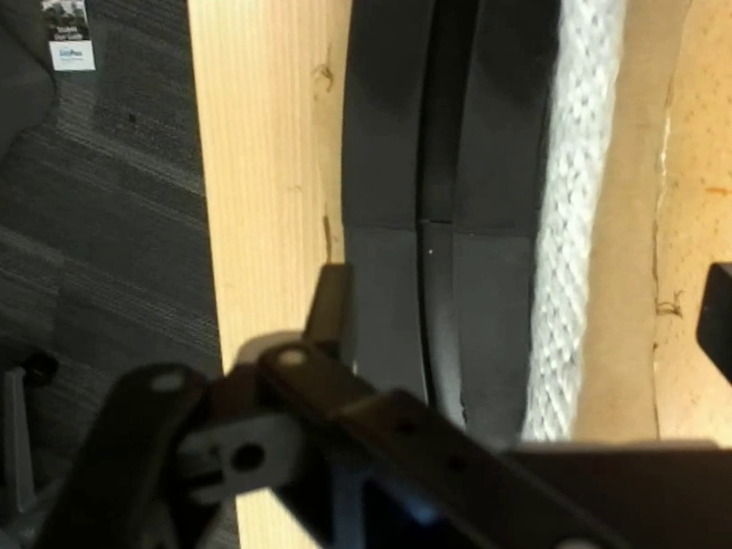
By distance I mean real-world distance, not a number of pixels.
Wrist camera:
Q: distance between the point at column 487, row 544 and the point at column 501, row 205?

135 millimeters

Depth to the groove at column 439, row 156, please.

190 millimeters

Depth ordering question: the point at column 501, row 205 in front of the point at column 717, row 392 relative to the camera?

yep

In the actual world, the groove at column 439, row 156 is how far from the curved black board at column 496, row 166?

16 millimeters

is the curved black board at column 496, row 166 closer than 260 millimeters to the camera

yep

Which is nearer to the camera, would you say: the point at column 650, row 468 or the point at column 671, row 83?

the point at column 650, row 468

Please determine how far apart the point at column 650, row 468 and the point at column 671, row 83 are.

209 millimeters

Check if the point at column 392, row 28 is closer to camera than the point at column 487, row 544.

nope

